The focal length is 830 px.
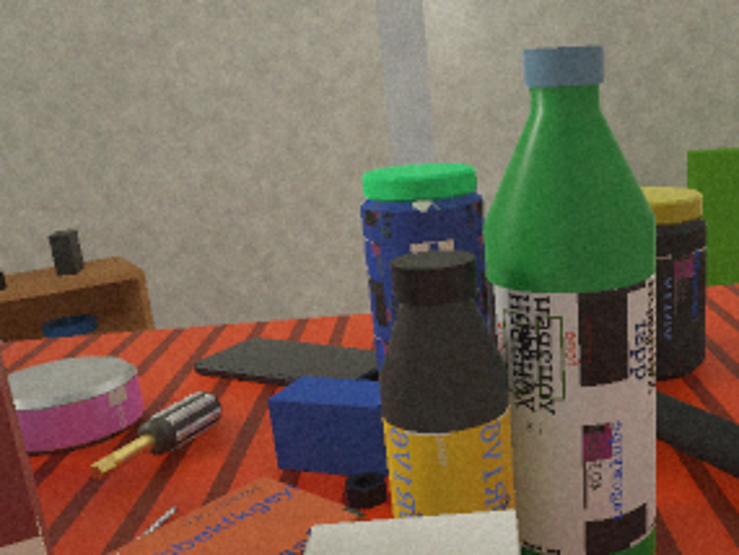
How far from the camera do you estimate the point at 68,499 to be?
1.522 ft

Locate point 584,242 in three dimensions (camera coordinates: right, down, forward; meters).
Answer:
(0.076, -0.013, 0.285)

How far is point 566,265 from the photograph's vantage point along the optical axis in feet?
0.944

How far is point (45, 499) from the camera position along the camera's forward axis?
18.41 inches

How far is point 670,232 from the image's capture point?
493 millimetres

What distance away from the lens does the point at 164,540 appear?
13.65 inches

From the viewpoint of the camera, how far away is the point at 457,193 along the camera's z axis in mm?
506

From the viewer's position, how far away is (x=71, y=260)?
2.045m

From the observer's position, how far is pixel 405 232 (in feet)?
1.654

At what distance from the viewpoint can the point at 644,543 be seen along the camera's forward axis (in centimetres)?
32.1
